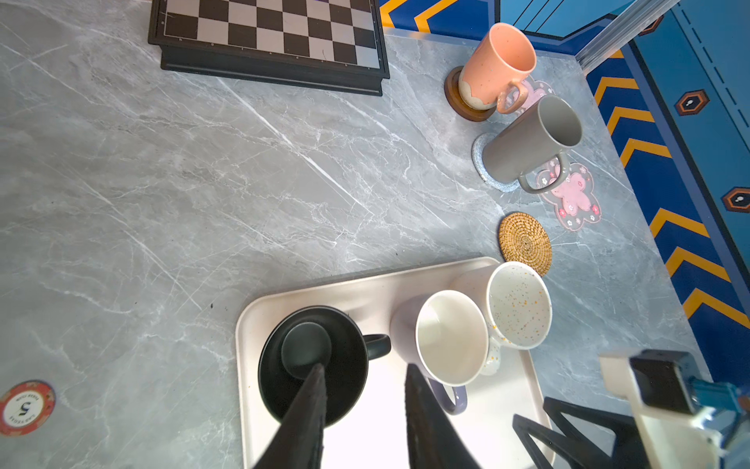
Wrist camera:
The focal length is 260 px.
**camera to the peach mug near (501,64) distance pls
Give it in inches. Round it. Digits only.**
16

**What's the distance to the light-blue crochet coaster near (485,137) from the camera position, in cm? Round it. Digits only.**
48

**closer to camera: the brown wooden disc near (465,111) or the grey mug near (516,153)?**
grey mug

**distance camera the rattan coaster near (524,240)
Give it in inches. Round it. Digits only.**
17

